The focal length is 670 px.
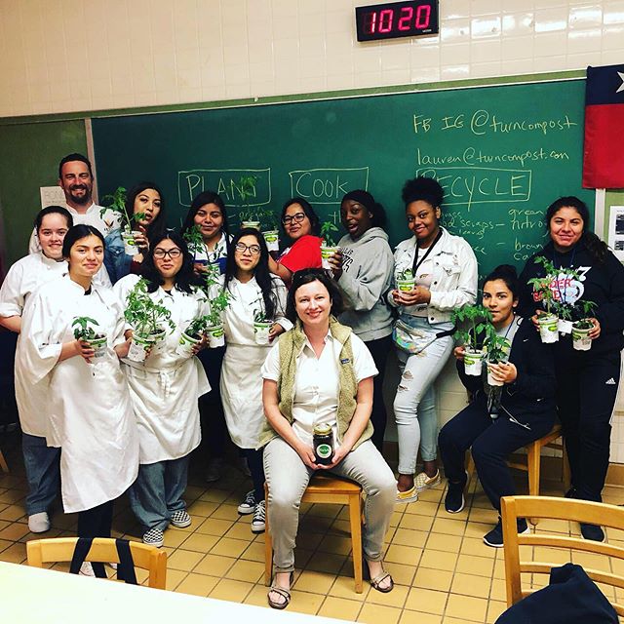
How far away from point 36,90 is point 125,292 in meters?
2.16

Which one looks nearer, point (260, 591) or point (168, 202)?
point (260, 591)

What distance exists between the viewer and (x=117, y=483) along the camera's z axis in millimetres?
3035

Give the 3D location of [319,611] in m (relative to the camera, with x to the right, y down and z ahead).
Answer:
(0.03, 1.23, 2.76)

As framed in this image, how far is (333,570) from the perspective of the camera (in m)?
3.04

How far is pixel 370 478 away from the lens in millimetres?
2848

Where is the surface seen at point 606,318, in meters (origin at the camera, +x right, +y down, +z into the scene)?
(1.44, 0.03, 3.29)

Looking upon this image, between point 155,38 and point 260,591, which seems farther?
point 155,38

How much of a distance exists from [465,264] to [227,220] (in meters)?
1.37

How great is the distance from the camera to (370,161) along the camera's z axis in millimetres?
3936

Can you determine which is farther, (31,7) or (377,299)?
(31,7)

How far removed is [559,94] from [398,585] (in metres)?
2.59

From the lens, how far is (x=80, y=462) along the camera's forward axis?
2.93 metres

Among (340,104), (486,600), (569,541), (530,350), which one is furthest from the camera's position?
(340,104)

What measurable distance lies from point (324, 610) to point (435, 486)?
1.29 metres

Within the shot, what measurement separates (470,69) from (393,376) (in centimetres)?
181

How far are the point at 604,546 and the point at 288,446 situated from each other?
1.47 meters

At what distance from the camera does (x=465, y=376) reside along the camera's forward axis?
356cm

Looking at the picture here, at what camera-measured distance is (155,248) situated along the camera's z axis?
324 cm

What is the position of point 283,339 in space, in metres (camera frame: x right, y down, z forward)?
(-0.13, 0.13, 3.06)

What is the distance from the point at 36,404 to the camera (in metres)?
3.25

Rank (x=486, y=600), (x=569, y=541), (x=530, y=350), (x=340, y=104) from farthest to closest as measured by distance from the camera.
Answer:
(x=340, y=104) → (x=530, y=350) → (x=486, y=600) → (x=569, y=541)

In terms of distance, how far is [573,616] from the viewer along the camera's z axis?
1191mm
